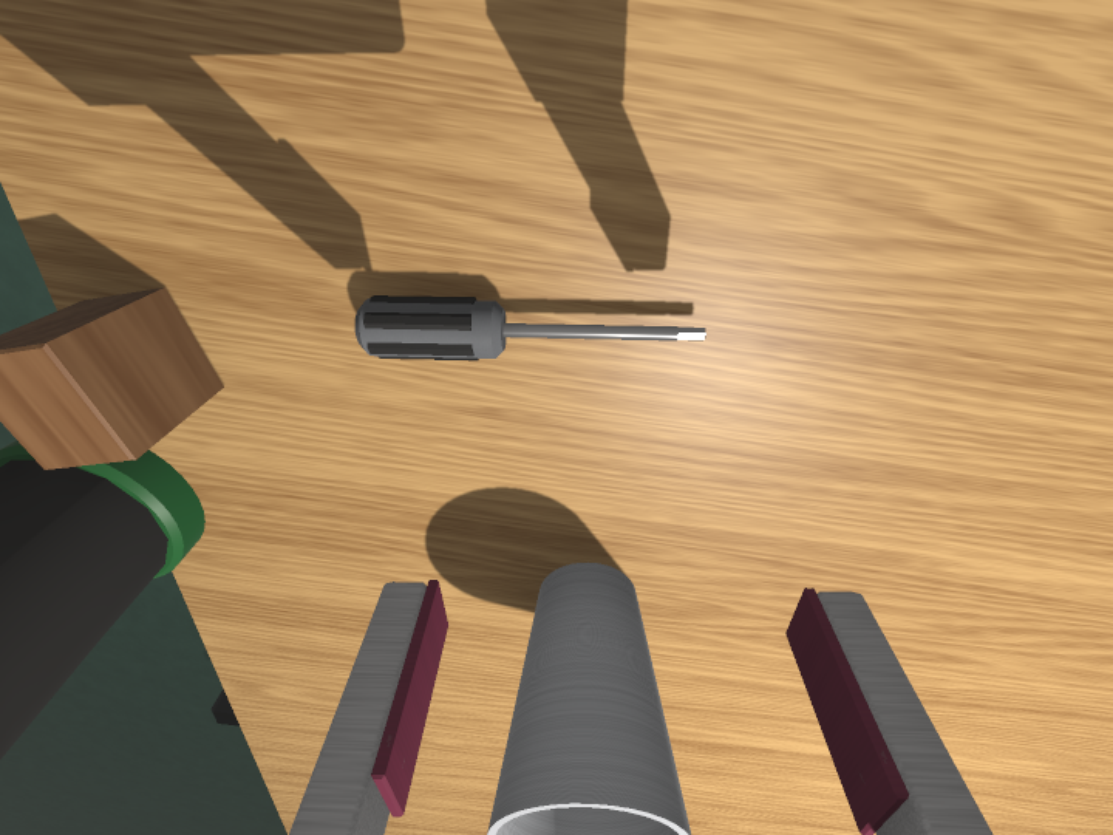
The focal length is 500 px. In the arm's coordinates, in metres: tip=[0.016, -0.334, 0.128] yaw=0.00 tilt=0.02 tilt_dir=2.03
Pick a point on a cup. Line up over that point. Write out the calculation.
Cup: pixel (588, 719)
Where the gripper would land: (602, 379)
Gap right in the picture ≈ -0.004 m
Gap up in the picture ≈ -0.103 m
Picture right, in the arm's axes = (cos(yaw), sin(yaw)) = (cos(0.00), sin(0.00)) = (1.000, 0.000)
Picture up, in the arm's axes = (-sin(yaw), cos(yaw)) = (0.000, 1.000)
Move = gap right * picture right + gap up * picture up = -0.004 * (1.000, 0.000) + (-0.103) * (0.000, 1.000) = (-0.004, -0.103) m
Goal = tip + move = (0.016, -0.334) + (-0.004, -0.103) = (0.012, -0.437) m
Distance to move = sqrt((-0.004)^2 + (-0.103)^2) = 0.103 m
Lined up already (within 0.02 m)? 0.103 >= 0.02, so no
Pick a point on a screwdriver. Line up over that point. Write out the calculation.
Screwdriver: pixel (472, 328)
Where the gripper would land: (602, 379)
Gap right in the picture ≈ -0.047 m
Gap up in the picture ≈ 0.031 m
Picture right, in the arm's axes = (cos(yaw), sin(yaw)) = (cos(0.00), sin(0.00)) = (1.000, 0.000)
Picture up, in the arm's axes = (-sin(yaw), cos(yaw)) = (0.000, 1.000)
Move = gap right * picture right + gap up * picture up = -0.047 * (1.000, 0.000) + 0.031 * (0.000, 1.000) = (-0.047, 0.031) m
Goal = tip + move = (0.016, -0.334) + (-0.047, 0.031) = (-0.031, -0.303) m
Distance to move = sqrt((-0.047)^2 + 0.031^2) = 0.056 m
Lined up already (within 0.02 m)? 0.056 >= 0.02, so no
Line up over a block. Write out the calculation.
Block: pixel (102, 379)
Where the gripper would land: (602, 379)
Gap right in the picture ≈ -0.167 m
Gap up in the picture ≈ 0.022 m
Picture right, in the arm's axes = (cos(yaw), sin(yaw)) = (cos(0.00), sin(0.00)) = (1.000, 0.000)
Picture up, in the arm's axes = (-sin(yaw), cos(yaw)) = (0.000, 1.000)
Move = gap right * picture right + gap up * picture up = -0.167 * (1.000, 0.000) + 0.022 * (0.000, 1.000) = (-0.167, 0.022) m
Goal = tip + move = (0.016, -0.334) + (-0.167, 0.022) = (-0.151, -0.312) m
Distance to move = sqrt((-0.167)^2 + 0.022^2) = 0.168 m
Lined up already (within 0.02 m)? 0.168 >= 0.02, so no
